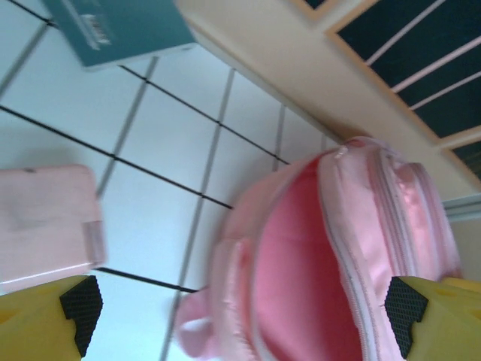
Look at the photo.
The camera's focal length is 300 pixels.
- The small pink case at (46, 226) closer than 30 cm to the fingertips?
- yes
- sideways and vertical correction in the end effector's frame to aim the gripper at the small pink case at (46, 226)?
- 12.5 cm left, then 3.7 cm down
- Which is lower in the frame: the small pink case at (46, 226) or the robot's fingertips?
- the robot's fingertips
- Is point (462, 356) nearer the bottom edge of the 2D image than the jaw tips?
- yes
